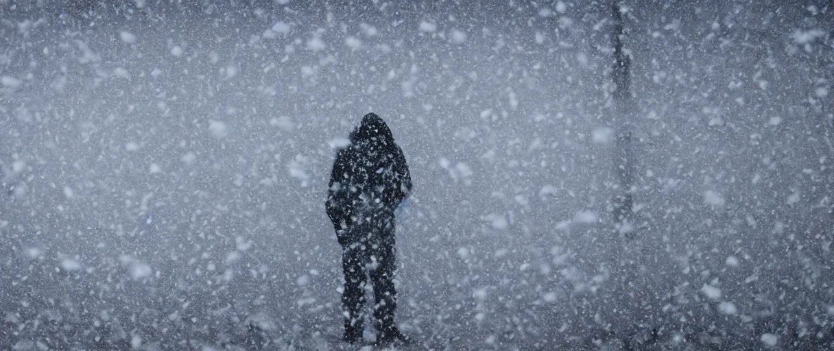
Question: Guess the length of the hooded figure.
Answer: About 1.74m, I think.

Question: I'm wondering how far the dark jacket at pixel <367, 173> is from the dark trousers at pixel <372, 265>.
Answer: Close to 0.71m.

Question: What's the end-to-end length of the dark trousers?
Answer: Looks like 0.97m.

